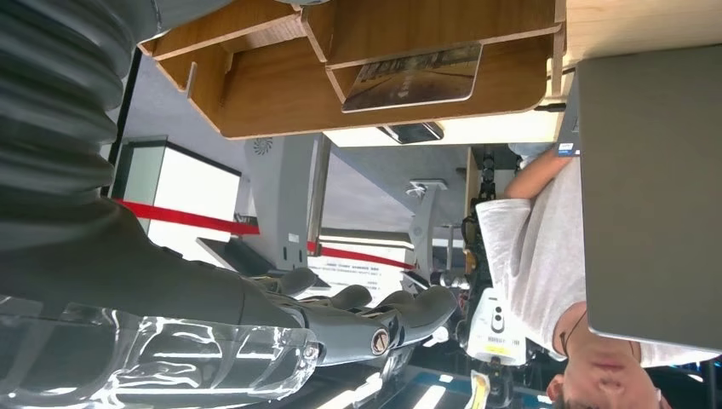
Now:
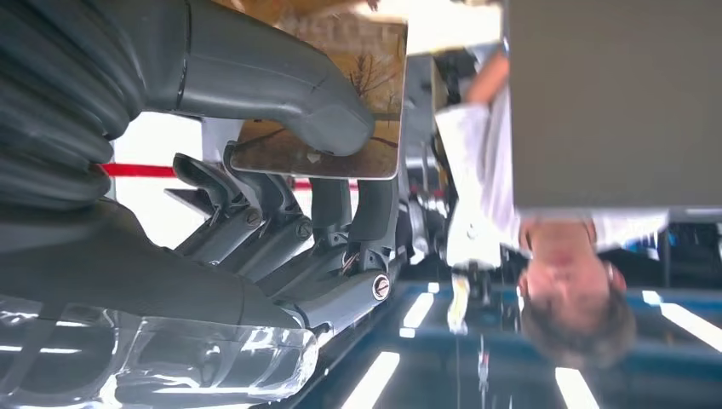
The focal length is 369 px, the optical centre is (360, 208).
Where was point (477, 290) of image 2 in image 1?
[497, 391]
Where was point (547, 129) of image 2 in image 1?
[624, 246]
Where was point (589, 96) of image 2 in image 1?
[671, 219]
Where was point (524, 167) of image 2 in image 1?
[598, 284]
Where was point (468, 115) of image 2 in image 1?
[508, 207]
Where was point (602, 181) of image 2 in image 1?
[692, 313]
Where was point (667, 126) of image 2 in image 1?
out of view
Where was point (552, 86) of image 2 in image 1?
[628, 203]
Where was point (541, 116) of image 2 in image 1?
[616, 232]
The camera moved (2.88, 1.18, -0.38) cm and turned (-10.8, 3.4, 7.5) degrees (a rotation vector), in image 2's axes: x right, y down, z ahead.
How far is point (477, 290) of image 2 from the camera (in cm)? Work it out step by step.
In image 1: (497, 391)
Lens distortion: small
With the camera's turn undone = (497, 391) rotated by (10.8, -3.4, -7.5) degrees = (481, 292)
Shift in x = 481 - 477 = 4 px, too small to triangulate
Estimated depth ≈ 197.2 cm
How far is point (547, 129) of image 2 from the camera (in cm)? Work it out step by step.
In image 1: (624, 246)
Lens distortion: small
With the camera's turn undone = (624, 246) rotated by (10.8, -3.4, -7.5) degrees = (592, 144)
Shift in x = 592 - 547 = 45 px
Pixels from centre = 592 - 360 = 232 px
Depth = (focal length * move right - pixels from centre * move ahead) / shift = (369 * 2.88 - 232 * (-0.38)) / 45 = (1062.72 - (-88.16)) / 45 = 1150.88 / 45 = 25.6 cm
